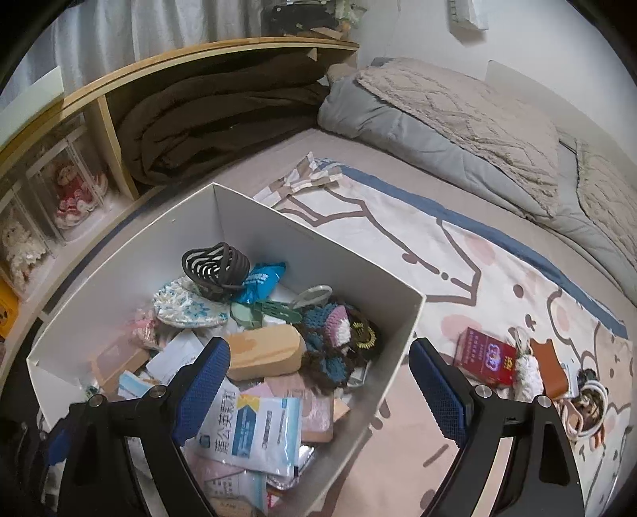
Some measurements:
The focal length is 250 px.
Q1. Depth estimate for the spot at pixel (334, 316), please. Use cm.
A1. 22.4 centimeters

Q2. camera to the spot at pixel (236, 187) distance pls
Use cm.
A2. 45.9 centimeters

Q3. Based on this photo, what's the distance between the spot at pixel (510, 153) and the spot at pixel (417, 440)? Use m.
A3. 0.704 meters

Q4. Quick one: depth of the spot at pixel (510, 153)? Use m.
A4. 0.461 meters

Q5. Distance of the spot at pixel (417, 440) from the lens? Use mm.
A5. 200 millimeters

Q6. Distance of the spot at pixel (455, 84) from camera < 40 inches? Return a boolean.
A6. true

